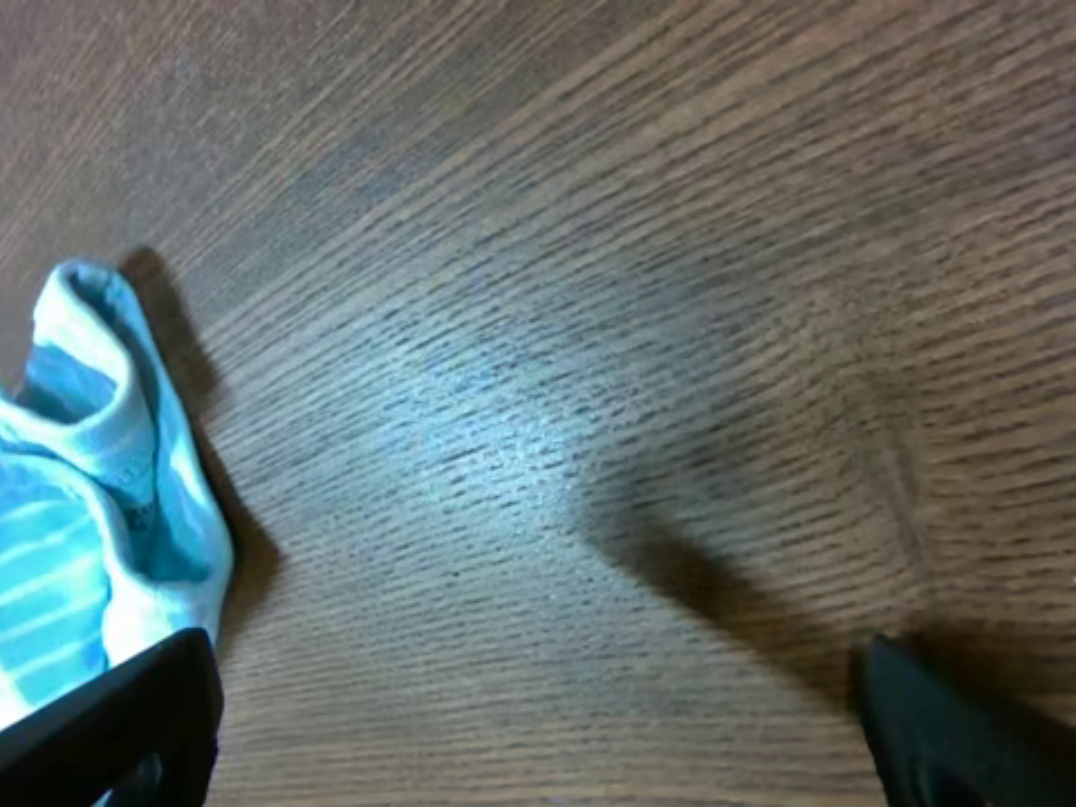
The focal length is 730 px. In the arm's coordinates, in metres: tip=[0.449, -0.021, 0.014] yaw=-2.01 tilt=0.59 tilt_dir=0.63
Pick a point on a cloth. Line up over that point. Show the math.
Cloth: at (39, 536)
Where the gripper would land: (637, 598)
Gap right in the picture ≈ -0.160 m
Gap up in the picture ≈ -0.015 m (measured in the arm's xy plane; from this camera angle, the point appears above the landing spot)
Picture right, in the arm's axes = (cos(yaw), sin(yaw)) = (cos(-2.01), sin(-2.01)) = (-0.425, -0.905)
Picture up, in the arm's axes = (-sin(yaw), cos(yaw)) = (0.905, -0.425)
Move = gap right × picture right + gap up × picture up = -0.160 × (-0.425, -0.905) + (-0.015) × (0.905, -0.425) = (0.054, 0.151) m
Target = tip + move = (0.449, -0.021) + (0.054, 0.151) = (0.503, 0.130) m
Length of the move = √(0.054² + 0.151²) = 0.160 m
Lined up already (within 0.02 m)? 0.160 ≥ 0.02, so no
